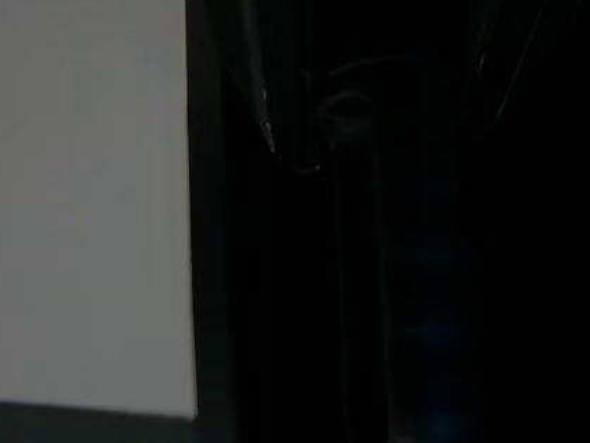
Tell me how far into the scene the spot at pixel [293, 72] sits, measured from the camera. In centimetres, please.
The spot at pixel [293, 72] sits about 7.3 cm away.

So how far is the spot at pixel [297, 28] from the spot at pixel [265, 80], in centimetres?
0.8 cm or so.

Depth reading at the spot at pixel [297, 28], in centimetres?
About 6.9 cm.

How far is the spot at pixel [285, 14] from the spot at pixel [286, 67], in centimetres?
Just about 0.7 cm.

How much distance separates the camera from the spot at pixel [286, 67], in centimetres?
7.2 cm or so.

